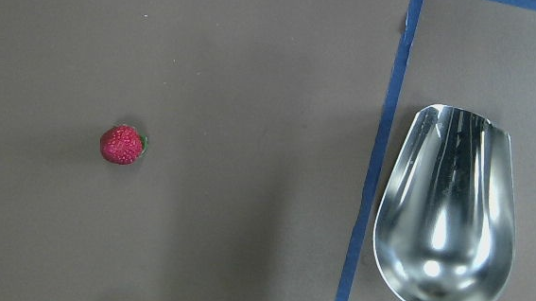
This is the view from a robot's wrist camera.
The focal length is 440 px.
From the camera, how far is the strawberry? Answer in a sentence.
The depth is 341 mm.

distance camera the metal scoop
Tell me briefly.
About 327 mm.

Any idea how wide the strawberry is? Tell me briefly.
35 mm, roughly.

